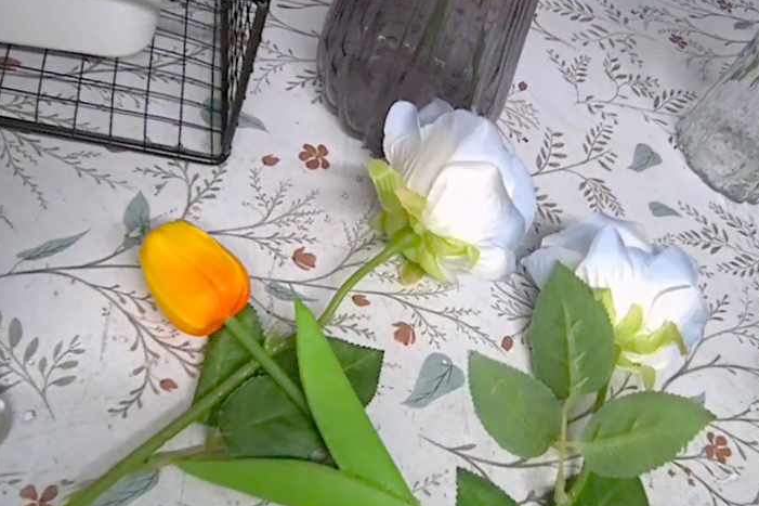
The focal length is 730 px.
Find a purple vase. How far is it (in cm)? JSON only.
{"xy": [432, 12], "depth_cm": 33.1}
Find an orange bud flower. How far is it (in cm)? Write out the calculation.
Location: (194, 274)
Opposite edges: (153, 229), (228, 320)
Apparent span = √((228 - 153)² + (320 - 229)²) = 118 px
Real span ≈ 4.3 cm
Distance = focal length · real span / apparent span = 730 · 4.3 / 118 = 26.6 cm
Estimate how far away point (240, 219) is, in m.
0.332
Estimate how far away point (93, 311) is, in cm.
28.6
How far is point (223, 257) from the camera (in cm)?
28.5
